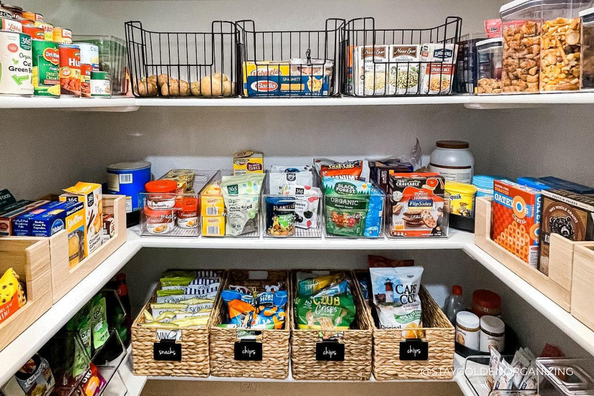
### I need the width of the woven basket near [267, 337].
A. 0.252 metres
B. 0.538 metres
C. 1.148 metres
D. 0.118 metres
A.

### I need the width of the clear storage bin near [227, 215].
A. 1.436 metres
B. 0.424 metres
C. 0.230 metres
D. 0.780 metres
C.

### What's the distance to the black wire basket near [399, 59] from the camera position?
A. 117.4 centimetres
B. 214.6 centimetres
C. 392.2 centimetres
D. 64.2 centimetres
B.

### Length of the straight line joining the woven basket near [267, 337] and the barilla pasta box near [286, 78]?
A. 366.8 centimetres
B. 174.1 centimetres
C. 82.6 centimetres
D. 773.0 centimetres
C.

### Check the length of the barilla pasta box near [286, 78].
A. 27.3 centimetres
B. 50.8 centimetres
A.

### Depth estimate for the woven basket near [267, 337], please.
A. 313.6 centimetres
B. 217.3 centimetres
B.

